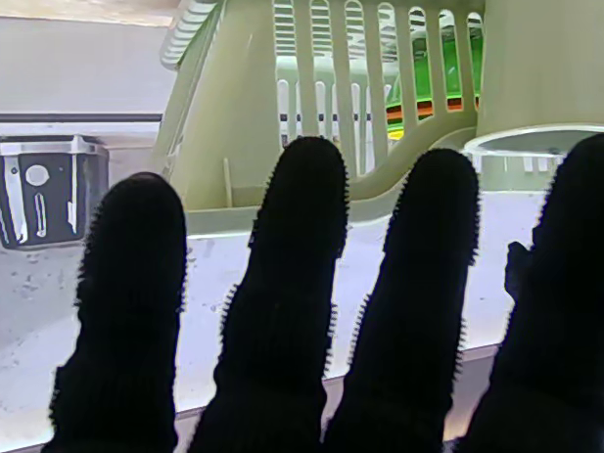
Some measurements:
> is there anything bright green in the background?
yes, there is
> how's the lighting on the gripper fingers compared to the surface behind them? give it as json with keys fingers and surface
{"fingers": "very dark, almost silhouetted", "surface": "bright"}
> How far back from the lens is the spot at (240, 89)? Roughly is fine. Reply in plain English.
The depth of the spot at (240, 89) is 28 centimeters.
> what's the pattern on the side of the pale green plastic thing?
it has a row of long vertical slots with rounded ends.
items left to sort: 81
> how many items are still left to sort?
81 items
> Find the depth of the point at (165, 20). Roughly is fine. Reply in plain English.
The point at (165, 20) appears at a camera distance of 56 centimeters.
